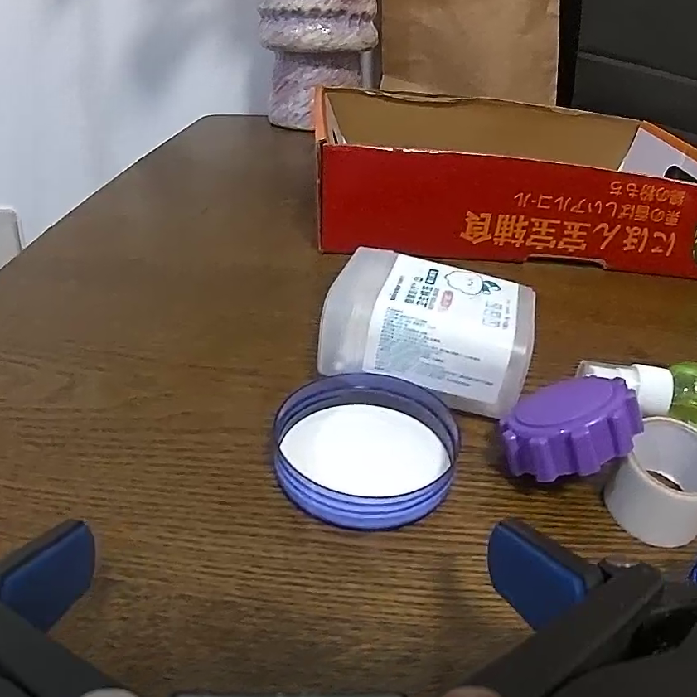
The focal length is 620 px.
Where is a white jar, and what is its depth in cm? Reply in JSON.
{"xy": [427, 332], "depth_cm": 22.9}
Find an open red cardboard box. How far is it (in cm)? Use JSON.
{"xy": [530, 210], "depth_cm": 35.0}
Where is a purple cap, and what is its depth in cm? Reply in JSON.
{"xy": [572, 428], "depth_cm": 19.2}
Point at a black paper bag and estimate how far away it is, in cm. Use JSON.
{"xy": [671, 12], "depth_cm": 48.8}
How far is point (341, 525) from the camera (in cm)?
20.2
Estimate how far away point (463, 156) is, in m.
0.332
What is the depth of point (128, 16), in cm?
71.0
